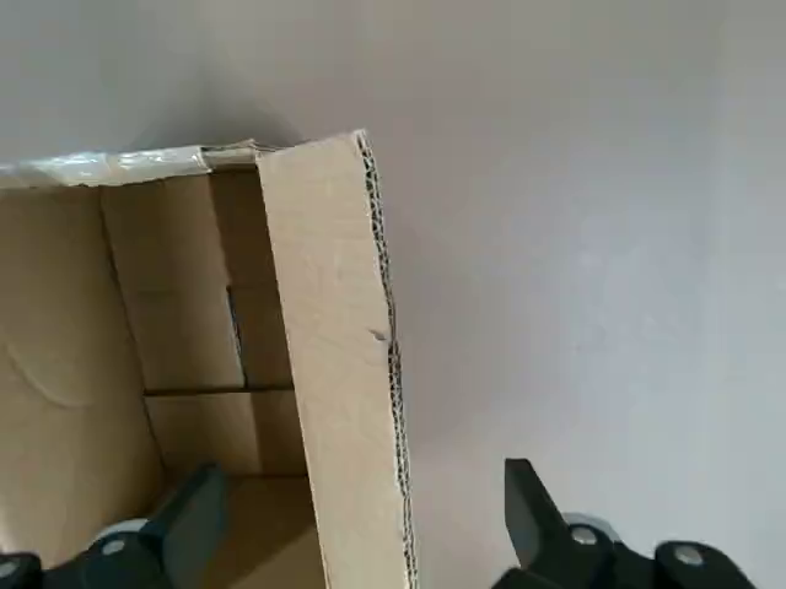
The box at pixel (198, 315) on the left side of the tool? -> Yes
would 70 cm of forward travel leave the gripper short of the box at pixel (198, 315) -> No
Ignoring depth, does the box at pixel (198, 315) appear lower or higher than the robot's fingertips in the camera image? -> Higher
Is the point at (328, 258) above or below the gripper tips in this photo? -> Above
